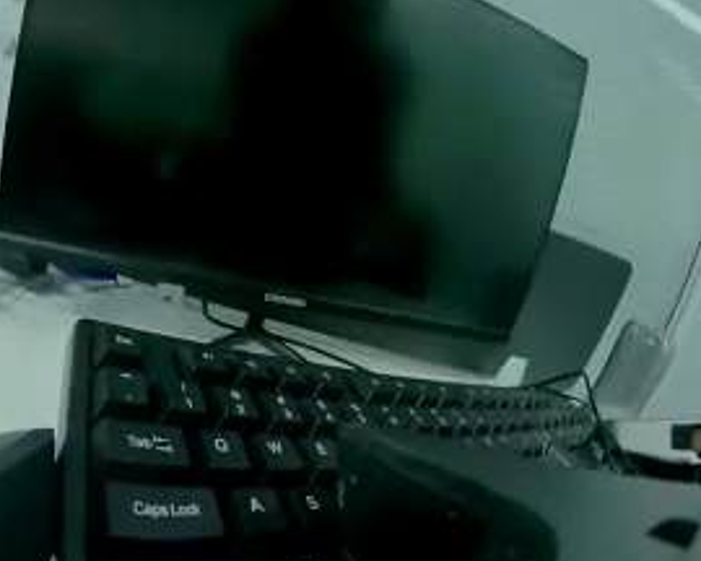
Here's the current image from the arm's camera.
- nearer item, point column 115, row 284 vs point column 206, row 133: point column 206, row 133
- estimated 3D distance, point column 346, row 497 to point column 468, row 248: 40 centimeters
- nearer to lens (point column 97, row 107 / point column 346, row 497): point column 346, row 497
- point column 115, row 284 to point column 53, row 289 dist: 9 centimeters
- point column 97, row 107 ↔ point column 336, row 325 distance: 44 centimeters
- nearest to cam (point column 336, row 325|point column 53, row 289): point column 53, row 289
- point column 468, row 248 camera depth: 46 centimeters
